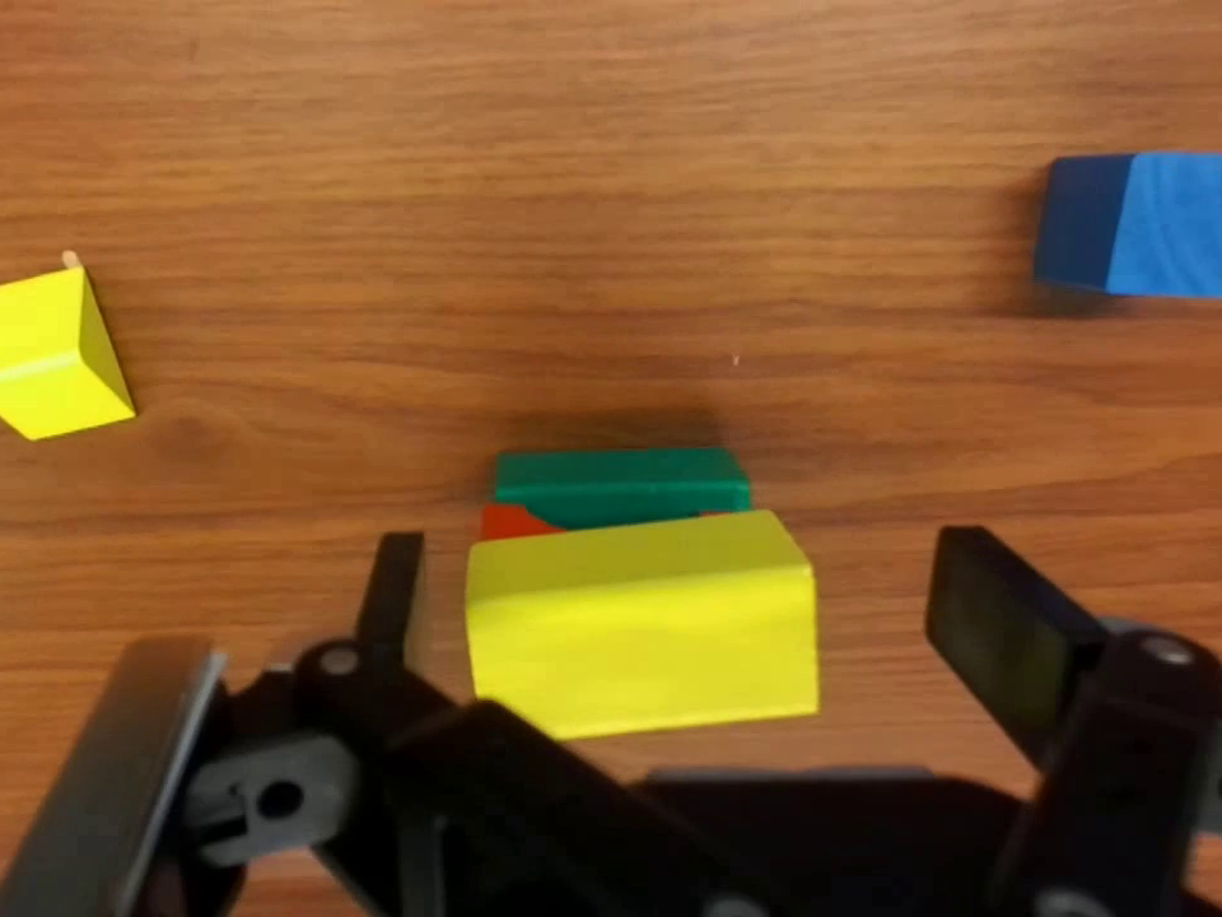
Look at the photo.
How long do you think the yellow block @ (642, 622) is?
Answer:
64 mm.
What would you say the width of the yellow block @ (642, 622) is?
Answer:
39 mm.
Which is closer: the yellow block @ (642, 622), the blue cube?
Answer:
The yellow block.
